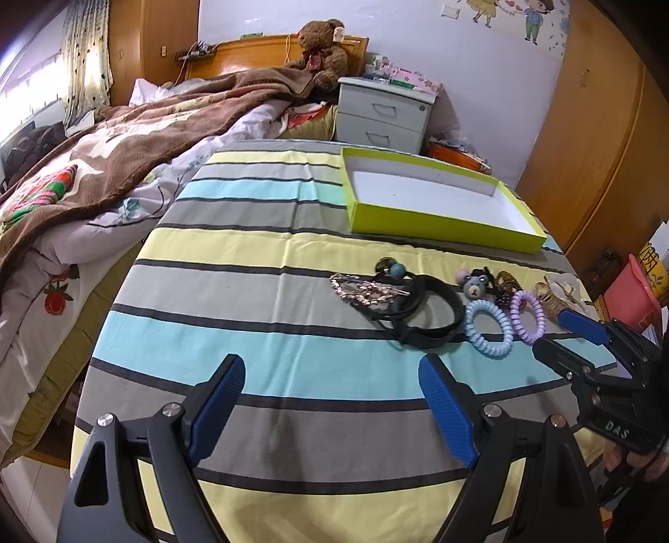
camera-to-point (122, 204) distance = 35 centimetres
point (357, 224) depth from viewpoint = 23 centimetres
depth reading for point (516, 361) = 17 centimetres
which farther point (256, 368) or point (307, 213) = point (307, 213)
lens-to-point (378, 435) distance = 13 centimetres
